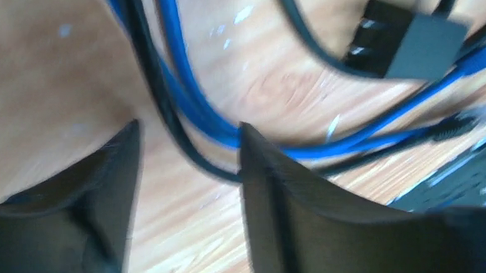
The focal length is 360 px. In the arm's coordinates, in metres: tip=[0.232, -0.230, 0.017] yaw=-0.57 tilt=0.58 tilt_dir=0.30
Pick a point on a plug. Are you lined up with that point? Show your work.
Plug: pixel (406, 43)
Going straight down, the gripper lands at: (182, 120)
Error right in the picture: about 0.103 m
Error up in the picture: about 0.029 m
Picture right, in the arm's axes = (cos(yaw), sin(yaw)) = (cos(-0.57), sin(-0.57)) = (0.842, -0.540)
Picture up, in the arm's axes = (-sin(yaw), cos(yaw)) = (0.540, 0.842)
Move = error right * picture right + error up * picture up = 0.103 * (0.842, -0.540) + 0.029 * (0.540, 0.842) = (0.102, -0.031) m
Target = tip + move = (0.232, -0.230) + (0.102, -0.031) = (0.334, -0.261) m
Distance to move = sqrt(0.102^2 + (-0.031)^2) = 0.107 m
Lined up (within 0.02 m)? 0.107 >= 0.02, so no
